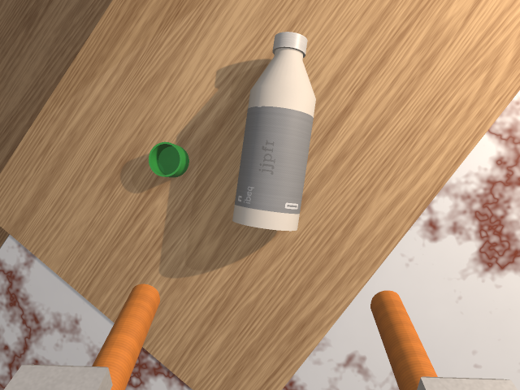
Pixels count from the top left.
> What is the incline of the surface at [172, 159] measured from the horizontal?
0°.
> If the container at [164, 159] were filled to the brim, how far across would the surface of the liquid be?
0.031 metres.
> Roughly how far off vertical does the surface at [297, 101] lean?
58°.
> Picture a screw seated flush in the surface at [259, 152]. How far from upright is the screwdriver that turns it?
19°.
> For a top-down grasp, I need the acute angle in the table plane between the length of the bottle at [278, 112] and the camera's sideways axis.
82°.
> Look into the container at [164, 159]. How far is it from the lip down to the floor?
0.018 metres.
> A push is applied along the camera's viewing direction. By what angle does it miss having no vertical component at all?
82°.
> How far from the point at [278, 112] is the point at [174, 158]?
0.130 metres.
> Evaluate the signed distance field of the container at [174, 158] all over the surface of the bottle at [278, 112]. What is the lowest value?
0.061 metres.
